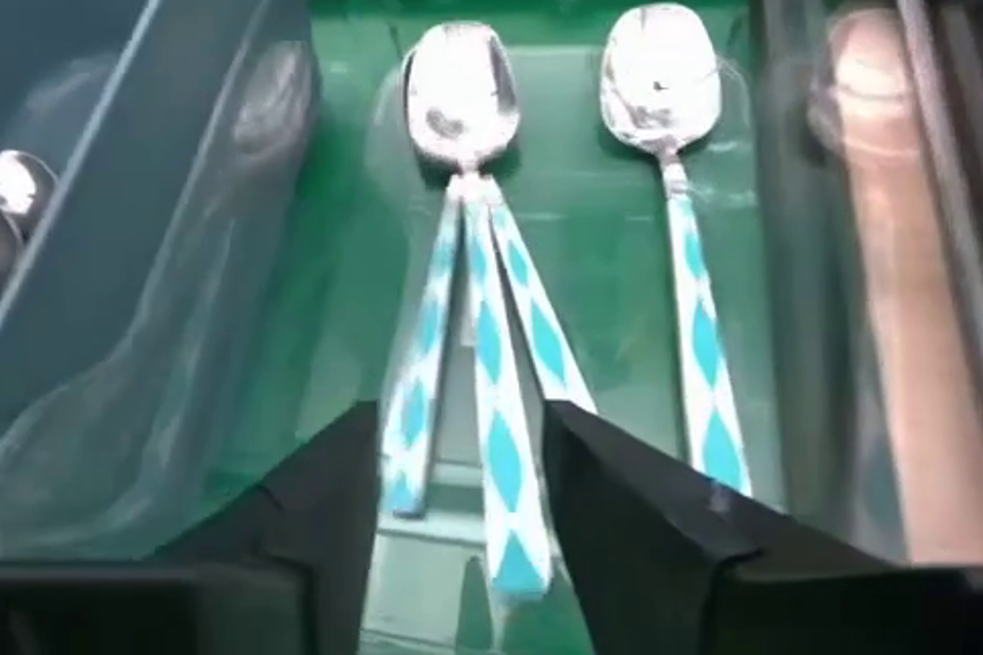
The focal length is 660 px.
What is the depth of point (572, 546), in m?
0.09
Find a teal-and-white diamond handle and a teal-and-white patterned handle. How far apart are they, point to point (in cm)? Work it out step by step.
Teal-and-white diamond handle: at (715, 444), depth: about 17.7 cm
Teal-and-white patterned handle: at (517, 540), depth: about 17.7 cm
Difference in the image plane: about 5.9 cm
Depth difference = 17.7 - 17.7 = 0.0 cm
Distance = sqrt(difference in the image plane^2 + depth difference^2) = sqrt(5.9^2 + 0.0^2) = 5.9 cm
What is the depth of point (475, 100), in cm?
24.3
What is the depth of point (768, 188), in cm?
21.7
